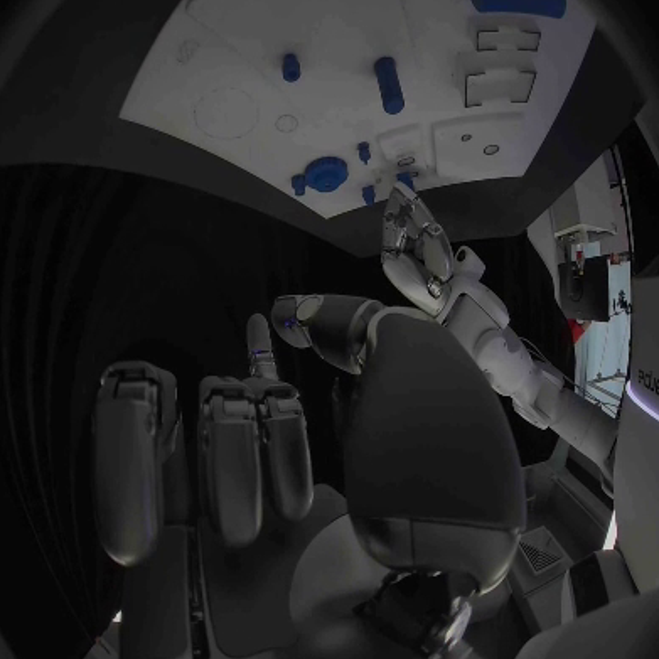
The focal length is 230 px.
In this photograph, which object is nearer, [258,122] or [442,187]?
[258,122]

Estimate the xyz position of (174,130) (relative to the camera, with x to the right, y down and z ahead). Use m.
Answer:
(-0.148, -0.163, 0.160)

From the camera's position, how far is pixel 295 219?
0.455 metres

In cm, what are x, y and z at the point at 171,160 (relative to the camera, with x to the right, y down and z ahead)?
(-18.2, -16.5, 20.0)

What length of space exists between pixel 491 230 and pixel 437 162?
1.423ft

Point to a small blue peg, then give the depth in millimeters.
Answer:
(364, 150), 249 millimeters

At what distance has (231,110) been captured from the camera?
0.165 m

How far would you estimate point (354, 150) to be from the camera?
261 mm

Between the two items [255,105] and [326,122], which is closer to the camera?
[255,105]

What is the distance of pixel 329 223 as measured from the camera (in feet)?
1.636

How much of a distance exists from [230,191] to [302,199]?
4.90 inches

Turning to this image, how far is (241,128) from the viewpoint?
192 mm

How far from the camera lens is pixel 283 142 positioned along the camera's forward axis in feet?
0.748

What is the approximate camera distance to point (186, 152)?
19.7 centimetres

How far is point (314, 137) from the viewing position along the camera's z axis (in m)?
0.229

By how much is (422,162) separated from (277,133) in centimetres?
19.8

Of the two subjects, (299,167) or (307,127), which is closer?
(307,127)

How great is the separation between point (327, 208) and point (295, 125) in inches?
8.42
